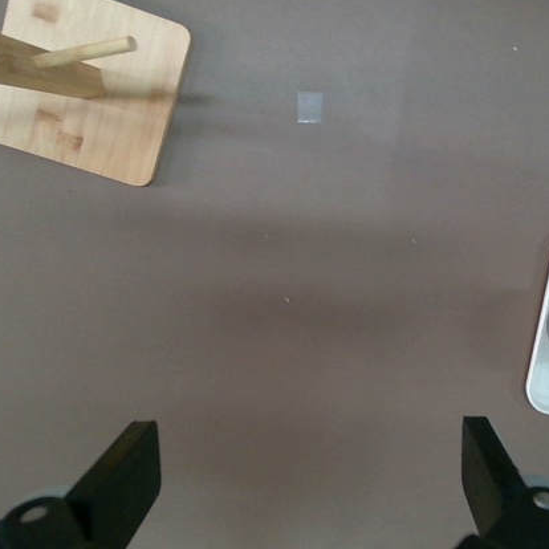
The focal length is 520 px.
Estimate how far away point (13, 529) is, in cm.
9.9
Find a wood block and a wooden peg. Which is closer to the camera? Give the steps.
Wood block: at (110, 137), depth ≈ 49.0 cm
Wooden peg: at (117, 45), depth ≈ 31.3 cm
Comparison: 31.3 < 49.0
Closer: wooden peg
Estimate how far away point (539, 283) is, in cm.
56.7
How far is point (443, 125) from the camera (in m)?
0.52
